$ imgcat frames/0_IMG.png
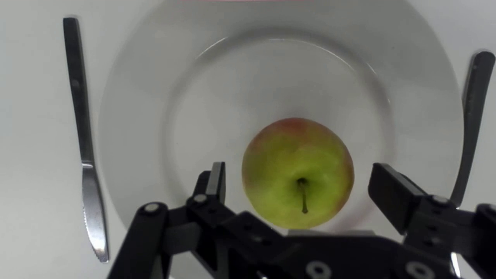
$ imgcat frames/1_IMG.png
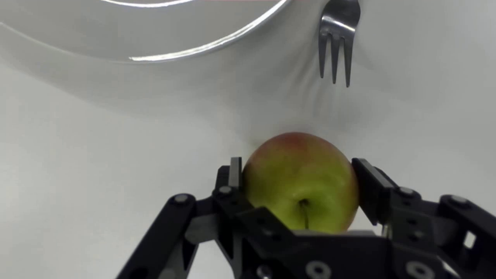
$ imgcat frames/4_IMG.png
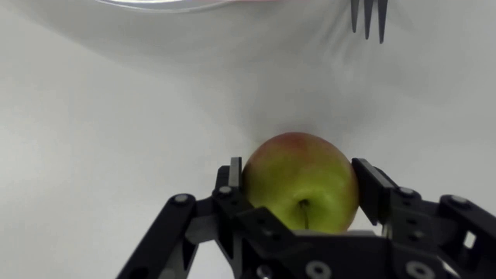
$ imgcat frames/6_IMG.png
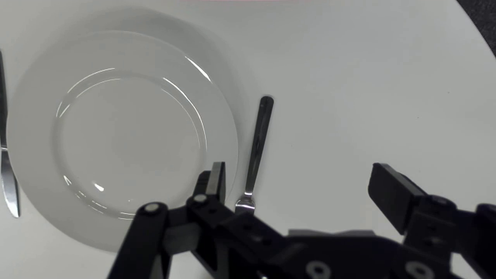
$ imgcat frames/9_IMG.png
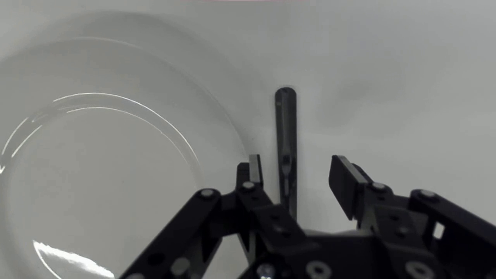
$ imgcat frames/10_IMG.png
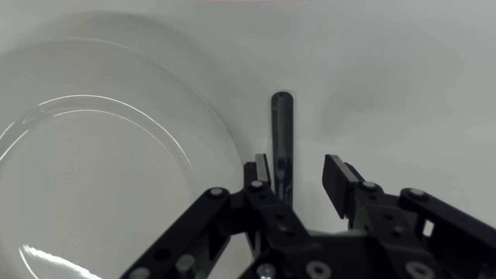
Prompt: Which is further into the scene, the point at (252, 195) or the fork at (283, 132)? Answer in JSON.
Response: {"result": "fork at (283, 132)"}

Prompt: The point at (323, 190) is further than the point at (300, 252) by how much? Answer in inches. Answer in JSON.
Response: {"result_in": 4.6}

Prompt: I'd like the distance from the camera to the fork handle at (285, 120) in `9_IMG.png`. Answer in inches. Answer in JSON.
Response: {"result_in": 7.8}

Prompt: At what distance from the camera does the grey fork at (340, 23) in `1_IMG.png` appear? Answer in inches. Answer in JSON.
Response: {"result_in": 6.8}

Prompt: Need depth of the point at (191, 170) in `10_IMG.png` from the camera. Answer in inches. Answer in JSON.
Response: {"result_in": 7.7}

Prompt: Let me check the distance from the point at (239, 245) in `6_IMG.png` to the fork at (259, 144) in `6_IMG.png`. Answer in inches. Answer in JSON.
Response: {"result_in": 9.4}

